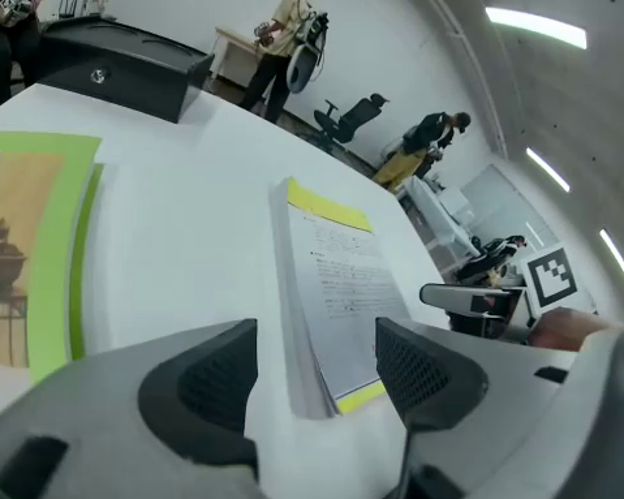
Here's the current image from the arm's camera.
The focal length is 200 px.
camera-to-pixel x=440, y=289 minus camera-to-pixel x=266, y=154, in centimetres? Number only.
-7.9
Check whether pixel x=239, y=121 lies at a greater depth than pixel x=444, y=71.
No
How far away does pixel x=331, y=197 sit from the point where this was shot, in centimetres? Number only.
34.5
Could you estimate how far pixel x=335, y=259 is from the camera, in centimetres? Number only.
24.6
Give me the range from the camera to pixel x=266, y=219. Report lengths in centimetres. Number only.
21.8
